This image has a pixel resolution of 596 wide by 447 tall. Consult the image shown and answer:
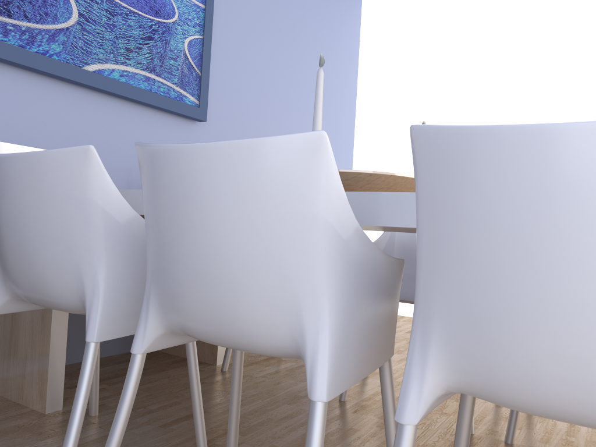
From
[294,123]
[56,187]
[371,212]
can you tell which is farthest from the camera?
[294,123]

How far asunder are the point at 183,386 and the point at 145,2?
1.73m

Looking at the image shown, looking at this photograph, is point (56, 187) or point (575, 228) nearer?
point (575, 228)

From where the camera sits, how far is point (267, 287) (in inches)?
33.6

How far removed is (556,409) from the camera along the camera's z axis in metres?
0.65

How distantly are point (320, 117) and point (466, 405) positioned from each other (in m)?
0.71

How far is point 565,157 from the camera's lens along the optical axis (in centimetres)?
57

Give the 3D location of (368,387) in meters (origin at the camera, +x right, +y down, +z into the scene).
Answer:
(0.29, 0.68, 2.14)

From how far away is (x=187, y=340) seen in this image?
1.14m

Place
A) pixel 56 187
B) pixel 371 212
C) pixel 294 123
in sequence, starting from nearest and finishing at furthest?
pixel 371 212
pixel 56 187
pixel 294 123

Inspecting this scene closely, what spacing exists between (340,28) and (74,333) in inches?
122

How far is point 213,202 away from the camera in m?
0.86

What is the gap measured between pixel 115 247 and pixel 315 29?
311 cm

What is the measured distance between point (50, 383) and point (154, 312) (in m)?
0.87

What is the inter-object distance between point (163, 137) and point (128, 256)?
155 centimetres

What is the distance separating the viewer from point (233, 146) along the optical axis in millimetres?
830

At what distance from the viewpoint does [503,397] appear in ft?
2.25

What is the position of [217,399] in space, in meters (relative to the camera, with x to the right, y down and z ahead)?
(-0.29, 0.64, 1.89)

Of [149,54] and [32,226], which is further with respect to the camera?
[149,54]

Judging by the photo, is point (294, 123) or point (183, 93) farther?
point (294, 123)

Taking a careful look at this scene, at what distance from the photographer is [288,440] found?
1558mm

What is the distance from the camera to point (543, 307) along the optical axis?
2.01 ft

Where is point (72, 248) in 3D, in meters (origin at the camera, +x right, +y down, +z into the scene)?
(-0.50, 0.05, 1.15)
